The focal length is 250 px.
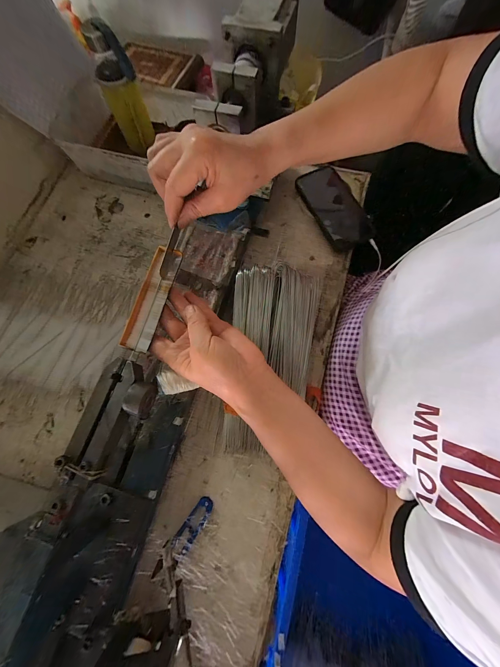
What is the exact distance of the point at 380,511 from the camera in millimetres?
235

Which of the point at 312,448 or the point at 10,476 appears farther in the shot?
the point at 10,476

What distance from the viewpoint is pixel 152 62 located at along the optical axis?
92.4cm

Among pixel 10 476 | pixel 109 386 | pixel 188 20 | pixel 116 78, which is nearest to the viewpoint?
pixel 109 386

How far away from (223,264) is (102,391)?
0.822ft

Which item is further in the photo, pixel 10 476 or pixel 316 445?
pixel 10 476

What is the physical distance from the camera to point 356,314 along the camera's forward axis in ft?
1.241

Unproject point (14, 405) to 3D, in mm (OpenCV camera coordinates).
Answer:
(-367, 112, 384)

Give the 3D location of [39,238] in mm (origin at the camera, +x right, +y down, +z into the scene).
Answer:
(-394, -178, 461)

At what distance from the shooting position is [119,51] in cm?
37.3

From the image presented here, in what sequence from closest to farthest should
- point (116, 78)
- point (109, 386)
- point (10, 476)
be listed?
point (109, 386) → point (10, 476) → point (116, 78)

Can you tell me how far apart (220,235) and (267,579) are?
0.498m

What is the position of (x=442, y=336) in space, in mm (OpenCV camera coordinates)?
(149, 2, 194)

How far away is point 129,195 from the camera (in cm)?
48.7

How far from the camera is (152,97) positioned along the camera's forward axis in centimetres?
46.7

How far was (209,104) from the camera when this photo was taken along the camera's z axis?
0.304 metres

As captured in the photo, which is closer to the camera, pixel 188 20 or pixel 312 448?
pixel 312 448

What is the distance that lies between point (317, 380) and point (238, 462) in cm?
17.1

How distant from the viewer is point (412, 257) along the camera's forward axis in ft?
0.811

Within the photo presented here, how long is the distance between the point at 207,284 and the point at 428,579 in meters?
0.385

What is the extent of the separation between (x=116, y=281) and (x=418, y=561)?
1.683ft

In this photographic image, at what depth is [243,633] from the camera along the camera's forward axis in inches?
12.41

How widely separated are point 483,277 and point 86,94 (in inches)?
26.64
